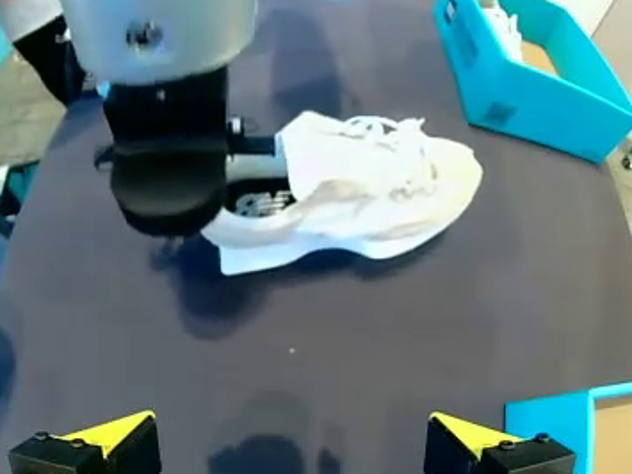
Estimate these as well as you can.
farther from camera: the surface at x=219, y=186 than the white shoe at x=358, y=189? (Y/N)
N
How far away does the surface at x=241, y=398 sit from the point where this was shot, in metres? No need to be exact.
About 0.34 m from the camera.
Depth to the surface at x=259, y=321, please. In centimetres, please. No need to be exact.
The depth is 38 cm.
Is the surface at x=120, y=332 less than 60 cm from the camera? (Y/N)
Y
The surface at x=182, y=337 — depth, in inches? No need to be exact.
About 14 in.
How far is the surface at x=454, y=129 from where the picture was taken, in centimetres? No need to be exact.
53 cm from the camera.
